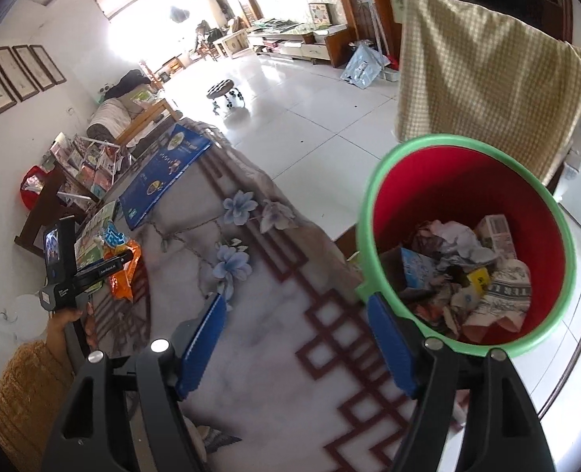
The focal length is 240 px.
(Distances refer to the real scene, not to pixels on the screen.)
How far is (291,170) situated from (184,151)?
100.2cm

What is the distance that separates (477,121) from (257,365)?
546 mm

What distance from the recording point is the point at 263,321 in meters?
0.26

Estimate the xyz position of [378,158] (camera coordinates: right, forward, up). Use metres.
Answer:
(0.493, 1.263, 0.437)

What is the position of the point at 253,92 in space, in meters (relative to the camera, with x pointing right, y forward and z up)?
(-0.396, 2.224, 1.505)

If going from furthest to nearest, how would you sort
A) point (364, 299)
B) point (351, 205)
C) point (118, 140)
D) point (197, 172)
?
point (118, 140) → point (351, 205) → point (197, 172) → point (364, 299)

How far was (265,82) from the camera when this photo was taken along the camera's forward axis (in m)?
2.29

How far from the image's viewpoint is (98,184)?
105.5 cm

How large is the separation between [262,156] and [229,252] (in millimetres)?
1409

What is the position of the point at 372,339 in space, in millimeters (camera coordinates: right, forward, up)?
(77, 205, -98)

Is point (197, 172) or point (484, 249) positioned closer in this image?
point (484, 249)

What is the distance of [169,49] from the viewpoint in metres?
3.47

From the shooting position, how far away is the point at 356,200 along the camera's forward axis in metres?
1.18

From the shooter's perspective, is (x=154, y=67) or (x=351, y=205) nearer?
(x=351, y=205)

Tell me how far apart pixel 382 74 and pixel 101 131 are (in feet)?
7.89

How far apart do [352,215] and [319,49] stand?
6.377 ft

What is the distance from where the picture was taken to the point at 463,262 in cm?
24.1

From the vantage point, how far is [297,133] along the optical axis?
1601 millimetres

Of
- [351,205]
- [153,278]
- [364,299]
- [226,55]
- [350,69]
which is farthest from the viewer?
[226,55]

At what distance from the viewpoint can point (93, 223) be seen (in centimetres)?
51.8

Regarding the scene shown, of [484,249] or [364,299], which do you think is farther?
[484,249]

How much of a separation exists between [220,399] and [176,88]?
484.9cm

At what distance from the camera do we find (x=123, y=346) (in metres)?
0.30
